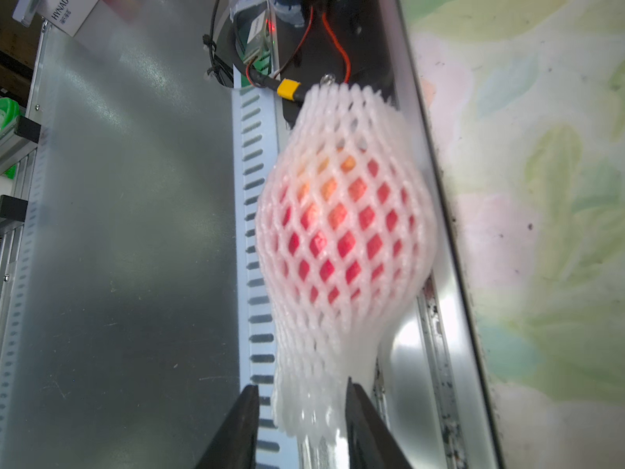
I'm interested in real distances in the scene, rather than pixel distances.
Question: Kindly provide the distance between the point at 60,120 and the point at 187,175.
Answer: 29.6 centimeters

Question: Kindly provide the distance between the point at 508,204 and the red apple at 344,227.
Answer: 8.1 centimeters

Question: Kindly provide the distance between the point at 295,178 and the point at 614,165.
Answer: 12.4 centimeters

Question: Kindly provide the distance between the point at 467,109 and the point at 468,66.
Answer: 2.2 centimeters

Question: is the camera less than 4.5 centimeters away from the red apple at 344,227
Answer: no

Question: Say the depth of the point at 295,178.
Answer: 9.8 centimeters

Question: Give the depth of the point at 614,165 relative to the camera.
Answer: 10.8 centimeters

